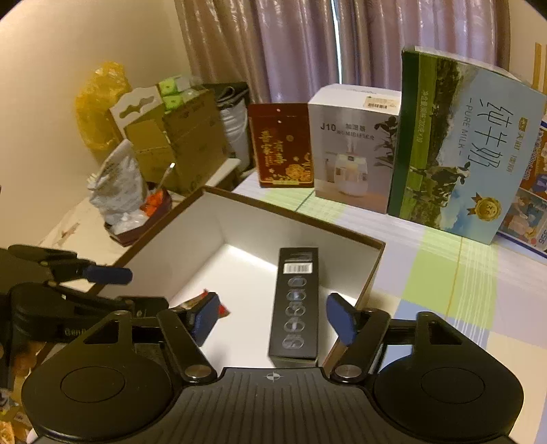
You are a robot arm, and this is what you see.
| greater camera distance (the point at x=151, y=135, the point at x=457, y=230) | The point at x=151, y=135. |
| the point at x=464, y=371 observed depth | 1.8 inches. |
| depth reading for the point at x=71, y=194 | 46.0 inches. |
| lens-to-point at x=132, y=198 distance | 37.0 inches. |
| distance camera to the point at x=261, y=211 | 11.9 inches. |
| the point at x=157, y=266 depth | 12.2 inches. |
